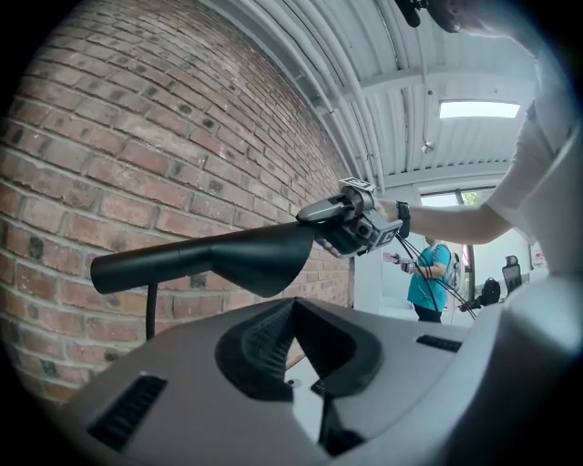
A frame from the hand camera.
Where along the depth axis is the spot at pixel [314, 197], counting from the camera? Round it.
80 centimeters
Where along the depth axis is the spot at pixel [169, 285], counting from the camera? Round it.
22 centimeters
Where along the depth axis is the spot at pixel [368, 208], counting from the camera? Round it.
23 centimeters
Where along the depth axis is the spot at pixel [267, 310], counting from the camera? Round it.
9 centimeters
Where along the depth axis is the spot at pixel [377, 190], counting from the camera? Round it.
227 centimeters
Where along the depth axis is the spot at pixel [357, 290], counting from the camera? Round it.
121 centimeters
